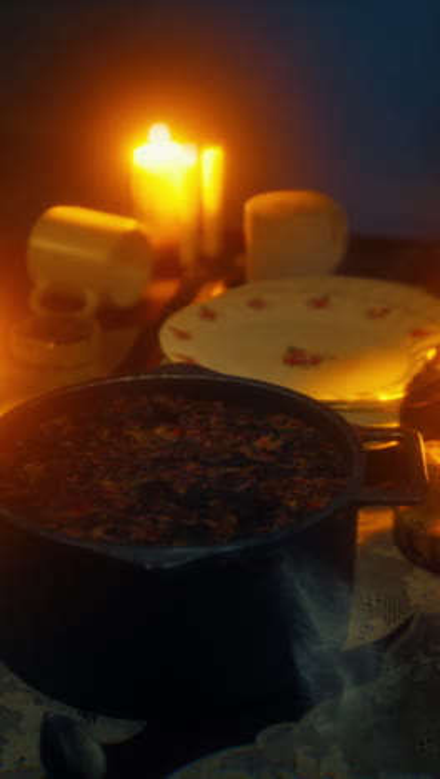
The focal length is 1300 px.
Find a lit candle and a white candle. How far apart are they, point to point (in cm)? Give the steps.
Lit candle: at (167, 192), depth ≈ 126.2 cm
White candle: at (212, 200), depth ≈ 129.4 cm
Gap across the image ≈ 4.4 cm
Depth gap = 129.4 − 126.2 = 3.2 cm
Straight-line distance = √(gap across the image² + depth gap²) = √(4.4² + 3.2²) = 5.4 cm
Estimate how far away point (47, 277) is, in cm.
118.8
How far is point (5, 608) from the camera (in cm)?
78.6
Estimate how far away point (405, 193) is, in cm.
132.8
